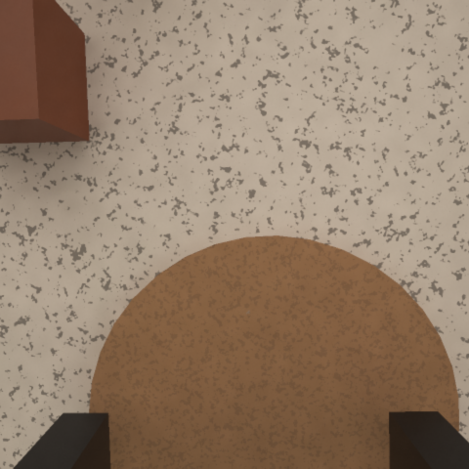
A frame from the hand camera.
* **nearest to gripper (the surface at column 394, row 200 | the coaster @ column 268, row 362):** coaster @ column 268, row 362
